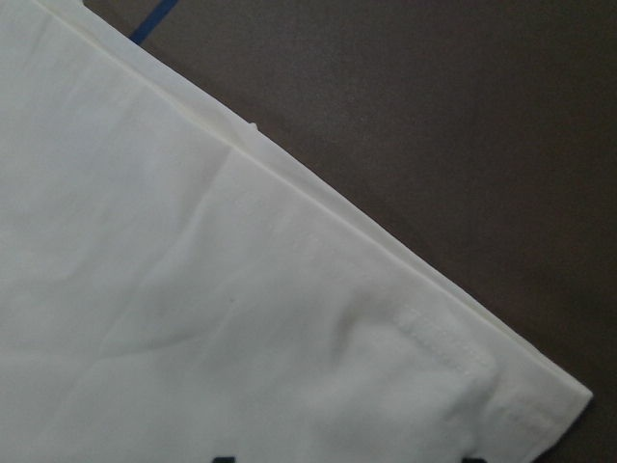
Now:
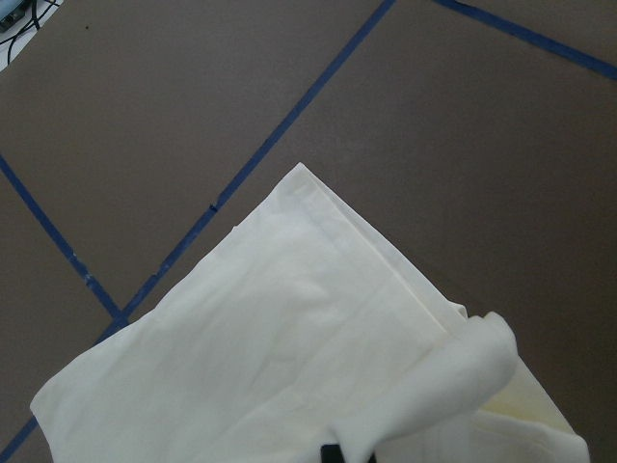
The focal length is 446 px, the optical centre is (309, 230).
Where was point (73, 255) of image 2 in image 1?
out of view
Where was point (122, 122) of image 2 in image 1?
out of view
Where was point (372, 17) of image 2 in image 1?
out of view
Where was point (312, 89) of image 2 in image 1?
out of view
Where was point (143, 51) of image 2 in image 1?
out of view
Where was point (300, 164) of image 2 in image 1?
out of view
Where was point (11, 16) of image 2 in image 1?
out of view
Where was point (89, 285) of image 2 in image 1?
out of view
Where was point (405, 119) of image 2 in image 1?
out of view
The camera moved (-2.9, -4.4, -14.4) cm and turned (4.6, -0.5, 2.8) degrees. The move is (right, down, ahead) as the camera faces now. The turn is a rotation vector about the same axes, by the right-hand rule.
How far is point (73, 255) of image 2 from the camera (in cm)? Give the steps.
Same point in image 1: out of view, so can't triangulate
Depth ≈ 43.3 cm
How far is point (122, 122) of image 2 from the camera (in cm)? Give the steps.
Same point in image 1: out of view, so can't triangulate
Depth ≈ 47.1 cm
